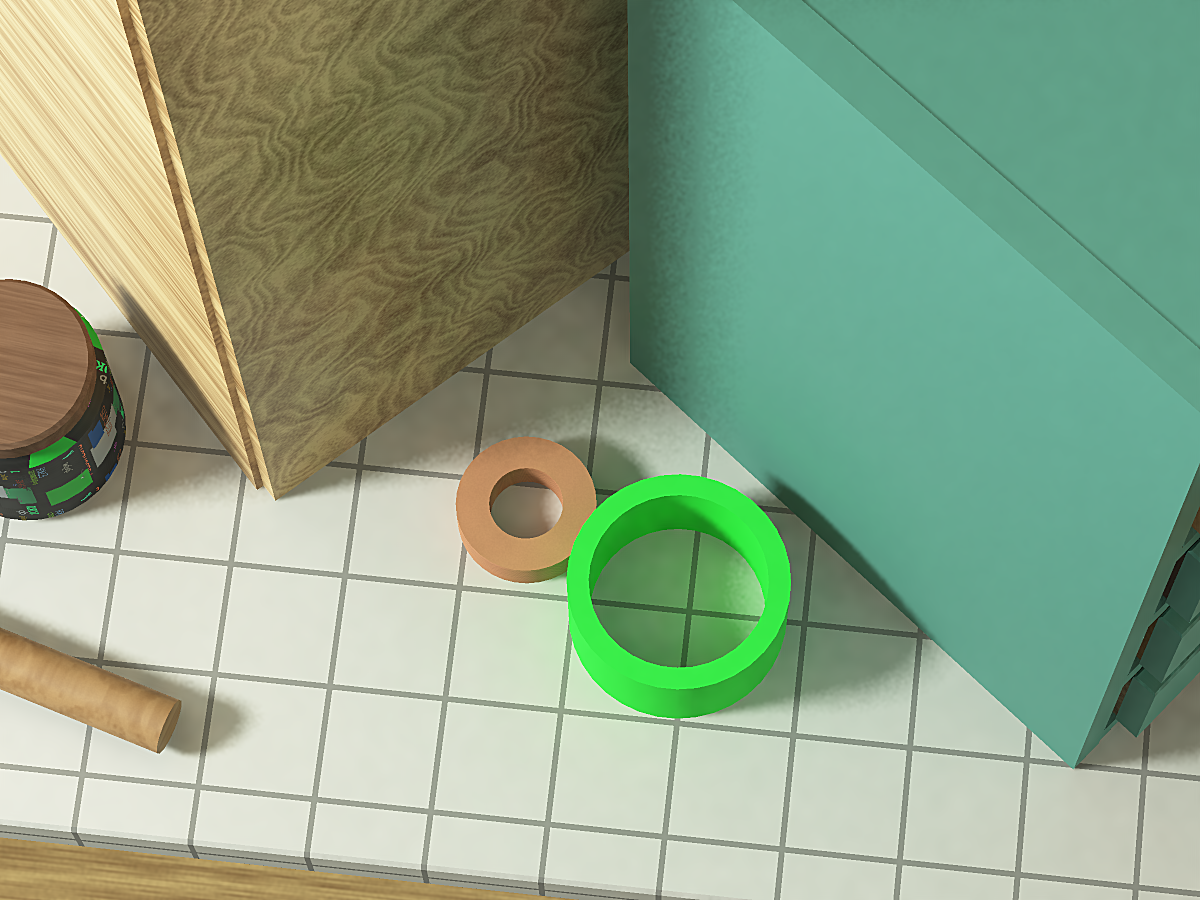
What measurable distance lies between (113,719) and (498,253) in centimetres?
25.7

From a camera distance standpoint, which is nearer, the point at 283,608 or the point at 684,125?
the point at 684,125

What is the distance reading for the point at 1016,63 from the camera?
4.446ft

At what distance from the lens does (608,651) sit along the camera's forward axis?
1.71 meters

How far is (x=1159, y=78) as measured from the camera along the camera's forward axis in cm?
135.3

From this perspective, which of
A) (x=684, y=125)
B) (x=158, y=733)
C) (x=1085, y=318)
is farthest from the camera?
(x=158, y=733)

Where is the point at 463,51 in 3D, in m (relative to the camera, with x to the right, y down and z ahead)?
(-0.050, -0.147, 1.505)

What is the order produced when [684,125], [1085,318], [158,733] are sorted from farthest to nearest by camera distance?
[158,733] → [684,125] → [1085,318]

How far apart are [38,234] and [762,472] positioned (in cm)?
34.3

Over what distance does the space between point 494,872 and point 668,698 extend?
10.5cm

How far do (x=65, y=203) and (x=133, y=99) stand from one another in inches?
13.76

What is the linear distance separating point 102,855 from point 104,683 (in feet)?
3.26

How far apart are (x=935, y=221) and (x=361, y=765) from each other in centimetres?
48.2

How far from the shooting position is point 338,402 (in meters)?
1.73

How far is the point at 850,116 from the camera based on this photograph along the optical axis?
53.50 inches

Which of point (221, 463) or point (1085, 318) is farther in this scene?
point (221, 463)

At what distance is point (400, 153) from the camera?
1547 mm

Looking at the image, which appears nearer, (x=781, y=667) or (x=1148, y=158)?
(x=1148, y=158)

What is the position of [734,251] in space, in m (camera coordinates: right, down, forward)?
(0.052, -0.076, 1.567)

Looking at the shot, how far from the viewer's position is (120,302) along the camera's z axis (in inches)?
70.61

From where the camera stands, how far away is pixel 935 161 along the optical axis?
1344 mm

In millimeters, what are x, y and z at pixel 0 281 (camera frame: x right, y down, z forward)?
(-252, -71, 1719)

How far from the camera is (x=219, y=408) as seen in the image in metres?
1.72
